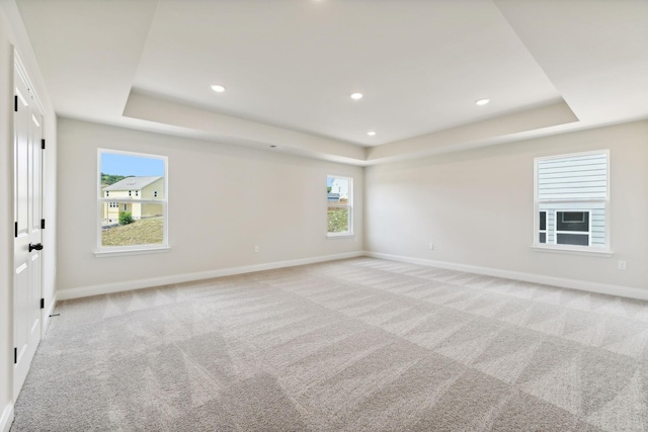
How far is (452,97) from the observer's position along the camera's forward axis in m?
3.79

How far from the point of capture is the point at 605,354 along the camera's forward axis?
241 cm

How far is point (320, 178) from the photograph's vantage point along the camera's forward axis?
671 cm

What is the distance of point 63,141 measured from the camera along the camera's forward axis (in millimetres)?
3824

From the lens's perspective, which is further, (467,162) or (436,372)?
(467,162)

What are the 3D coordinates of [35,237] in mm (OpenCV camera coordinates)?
(-2594, 191, 2543)

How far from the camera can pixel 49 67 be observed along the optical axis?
97.7 inches

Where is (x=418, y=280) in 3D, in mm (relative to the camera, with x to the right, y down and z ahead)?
(1654, 1132, 4934)

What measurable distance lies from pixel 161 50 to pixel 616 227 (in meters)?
6.19

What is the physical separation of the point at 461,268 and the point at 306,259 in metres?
3.27

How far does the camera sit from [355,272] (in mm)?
5555

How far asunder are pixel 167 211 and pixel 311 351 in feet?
11.6

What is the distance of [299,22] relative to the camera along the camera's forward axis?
2277mm

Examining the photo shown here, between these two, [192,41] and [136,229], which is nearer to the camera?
[192,41]

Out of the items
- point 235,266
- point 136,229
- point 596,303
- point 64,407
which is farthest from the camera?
point 235,266

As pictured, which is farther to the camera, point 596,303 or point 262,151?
point 262,151

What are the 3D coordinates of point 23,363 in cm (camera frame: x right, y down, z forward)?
(-213, 105, 200)

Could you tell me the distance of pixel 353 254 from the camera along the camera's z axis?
293 inches

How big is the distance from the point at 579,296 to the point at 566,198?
1.54 meters

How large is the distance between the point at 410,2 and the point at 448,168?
4.39m

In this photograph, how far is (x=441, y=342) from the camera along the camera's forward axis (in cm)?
263

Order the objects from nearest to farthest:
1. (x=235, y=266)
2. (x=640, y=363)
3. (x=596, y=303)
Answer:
1. (x=640, y=363)
2. (x=596, y=303)
3. (x=235, y=266)

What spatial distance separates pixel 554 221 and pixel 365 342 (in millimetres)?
4167
